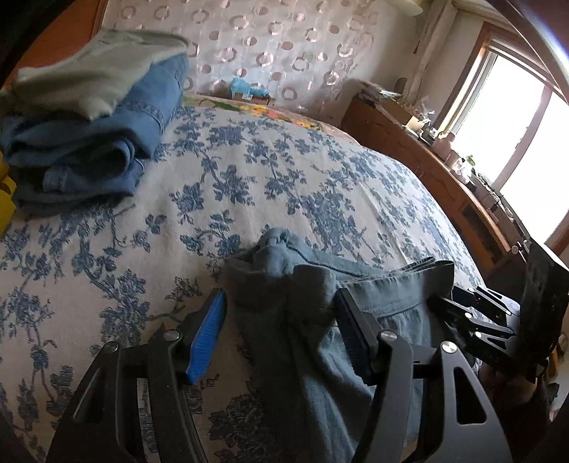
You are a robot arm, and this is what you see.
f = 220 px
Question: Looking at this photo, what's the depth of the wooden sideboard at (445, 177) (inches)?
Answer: I'd say 41.7 inches.

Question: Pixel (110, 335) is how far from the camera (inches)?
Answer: Somewhere near 3.4 inches.

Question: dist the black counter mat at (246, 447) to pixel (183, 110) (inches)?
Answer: I don't see a black counter mat.

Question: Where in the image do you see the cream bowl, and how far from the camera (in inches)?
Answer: I can't tell, because I don't see any cream bowl.

